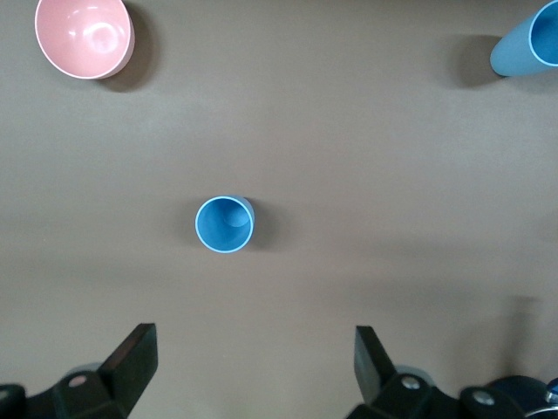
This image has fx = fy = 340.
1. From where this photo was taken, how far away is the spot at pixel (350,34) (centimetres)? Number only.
51.5
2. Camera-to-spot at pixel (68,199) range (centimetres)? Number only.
56.7
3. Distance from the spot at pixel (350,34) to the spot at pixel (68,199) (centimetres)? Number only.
53.3
